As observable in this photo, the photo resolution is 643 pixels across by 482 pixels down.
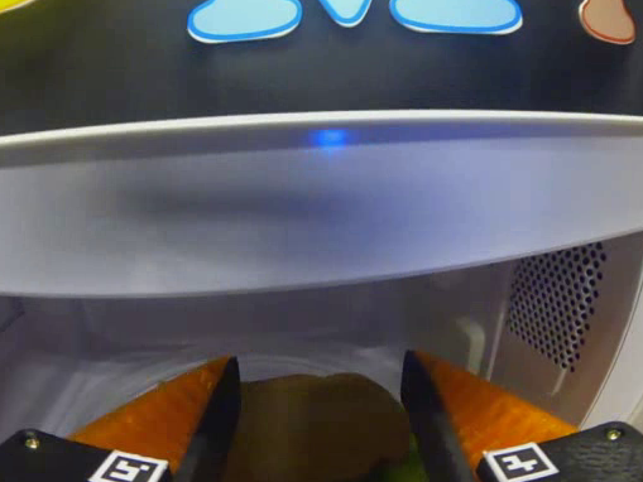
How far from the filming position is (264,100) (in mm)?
364

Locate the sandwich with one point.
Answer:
[315,439]

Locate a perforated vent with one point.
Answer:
(555, 300)

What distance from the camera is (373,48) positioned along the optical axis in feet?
1.167

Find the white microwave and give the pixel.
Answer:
(308, 206)

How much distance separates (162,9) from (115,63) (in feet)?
0.256

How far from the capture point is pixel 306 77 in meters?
0.360

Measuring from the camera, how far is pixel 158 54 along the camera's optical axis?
34.0 centimetres

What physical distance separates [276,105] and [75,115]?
0.210 metres

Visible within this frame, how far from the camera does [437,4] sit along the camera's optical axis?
1.130ft

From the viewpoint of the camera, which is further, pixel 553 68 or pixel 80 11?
pixel 553 68

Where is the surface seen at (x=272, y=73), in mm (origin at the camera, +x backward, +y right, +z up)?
(-356, -47, 179)

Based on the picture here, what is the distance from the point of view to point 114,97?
34.8 centimetres

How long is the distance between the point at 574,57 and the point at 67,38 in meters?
0.581

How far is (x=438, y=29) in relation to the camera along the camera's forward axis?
0.354m

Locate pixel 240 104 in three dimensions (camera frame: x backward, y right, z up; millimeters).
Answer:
(-363, -76, 146)

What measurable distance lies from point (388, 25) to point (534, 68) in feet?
0.594

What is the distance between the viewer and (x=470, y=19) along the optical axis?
0.353 metres

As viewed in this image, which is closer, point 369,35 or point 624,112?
point 369,35

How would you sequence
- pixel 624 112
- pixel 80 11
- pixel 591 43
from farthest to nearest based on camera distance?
1. pixel 624 112
2. pixel 591 43
3. pixel 80 11
